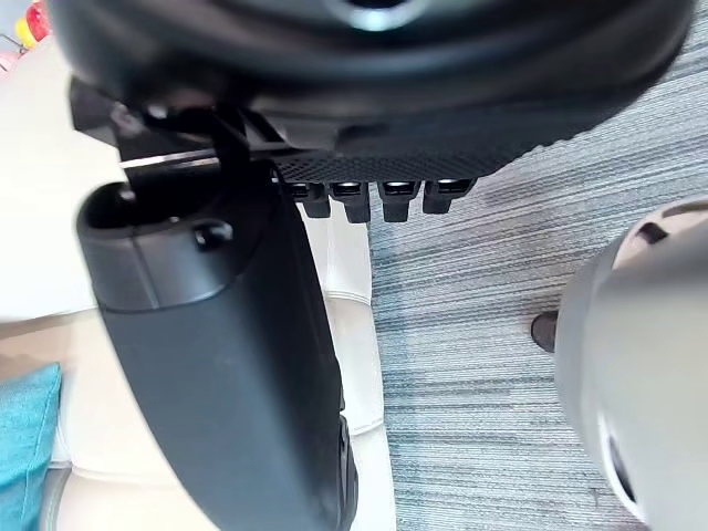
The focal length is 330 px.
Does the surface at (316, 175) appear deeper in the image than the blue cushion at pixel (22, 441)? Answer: No.
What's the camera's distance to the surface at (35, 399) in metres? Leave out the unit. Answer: 0.418
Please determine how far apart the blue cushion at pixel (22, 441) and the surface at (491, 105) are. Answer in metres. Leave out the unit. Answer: 0.609
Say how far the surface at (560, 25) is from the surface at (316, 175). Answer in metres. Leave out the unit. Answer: 0.050
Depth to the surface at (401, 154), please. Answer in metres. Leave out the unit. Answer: 0.065
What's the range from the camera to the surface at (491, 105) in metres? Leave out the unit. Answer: 0.048
